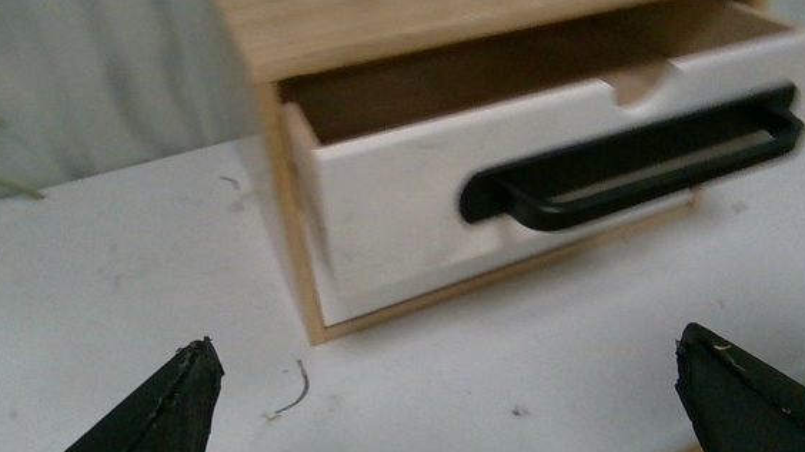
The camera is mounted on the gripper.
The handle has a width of 3.3 cm.
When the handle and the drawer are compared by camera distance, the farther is the handle.
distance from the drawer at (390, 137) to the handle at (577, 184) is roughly 9.7 cm
